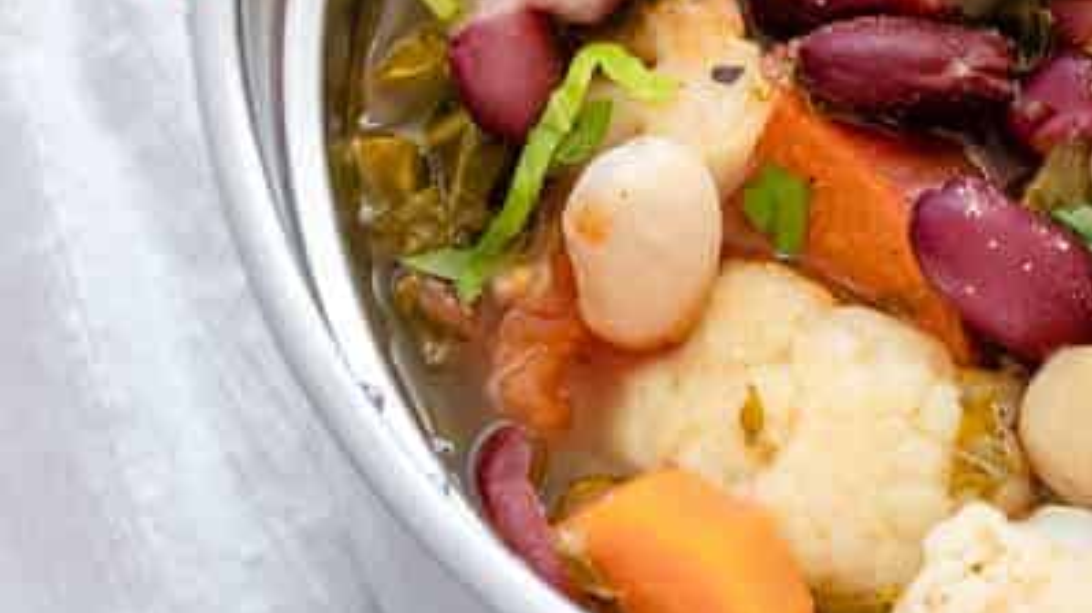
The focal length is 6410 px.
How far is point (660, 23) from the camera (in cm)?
43.7
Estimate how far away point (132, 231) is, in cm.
45.5
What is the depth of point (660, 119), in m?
0.431
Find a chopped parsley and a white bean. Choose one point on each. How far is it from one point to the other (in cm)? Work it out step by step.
Chopped parsley: pixel (540, 160), depth ≈ 42.8 cm
White bean: pixel (644, 242), depth ≈ 42.0 cm
Difference across the image ≈ 0.9 cm
Depth difference = 42.8 − 42.0 = 0.8 cm
Total distance = √(difference across the image² + depth difference²) = √(0.9² + 0.8²) = 1.2 cm
